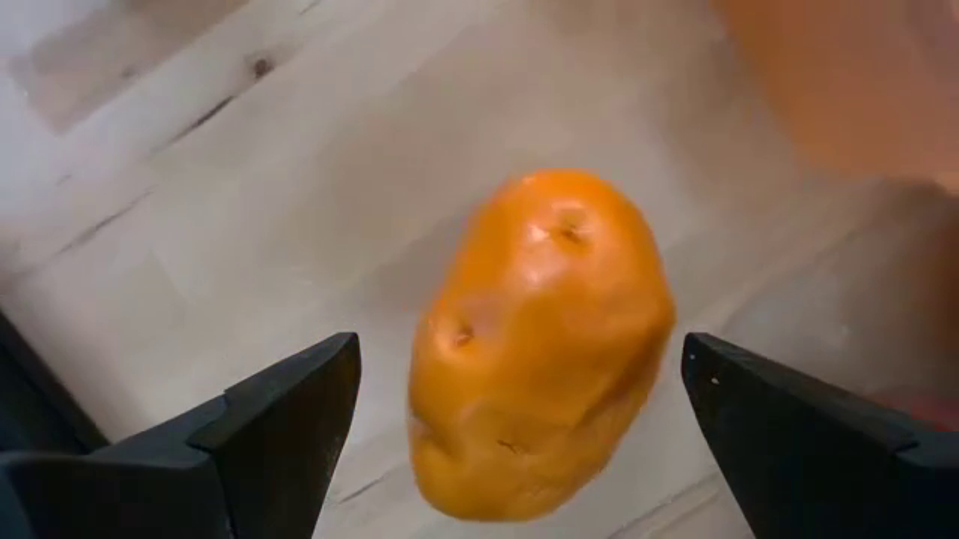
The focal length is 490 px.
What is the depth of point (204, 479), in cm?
5.6
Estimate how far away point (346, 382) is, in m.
0.098
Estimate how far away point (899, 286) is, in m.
0.153
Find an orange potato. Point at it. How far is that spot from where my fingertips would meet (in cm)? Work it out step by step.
Where the fingertips would meet: pixel (527, 358), depth ≈ 11.0 cm
Orange potato: pixel (540, 345), depth ≈ 9.5 cm
Forward = object depth - fingertip depth = 9.5 - 11.0 = -1.5 cm
Right of the fingertips ≈ 0.1 cm
Down from the fingertips ≈ -0.5 cm
Straight-line distance = √(forward² + right² + down²) = √((-1.5)² + 0.1² + (-0.5)²) = 1.6 cm
